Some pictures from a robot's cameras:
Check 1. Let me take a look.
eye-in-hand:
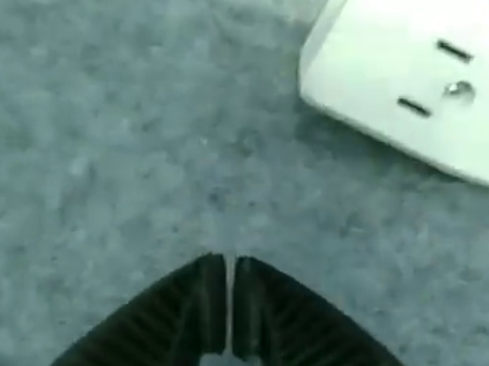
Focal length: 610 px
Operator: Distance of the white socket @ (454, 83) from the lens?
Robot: about 11.6 centimeters
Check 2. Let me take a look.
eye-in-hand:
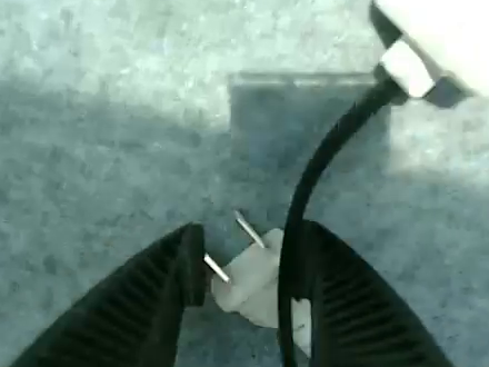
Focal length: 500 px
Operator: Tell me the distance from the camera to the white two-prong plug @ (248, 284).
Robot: about 15.4 centimeters
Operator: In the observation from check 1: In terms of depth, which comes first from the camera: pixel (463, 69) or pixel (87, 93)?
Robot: pixel (463, 69)
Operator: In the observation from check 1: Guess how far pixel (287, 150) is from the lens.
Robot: about 14.0 centimeters
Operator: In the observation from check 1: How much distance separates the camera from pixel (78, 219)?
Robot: about 15.2 centimeters
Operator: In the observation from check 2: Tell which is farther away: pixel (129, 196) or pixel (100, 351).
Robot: pixel (129, 196)
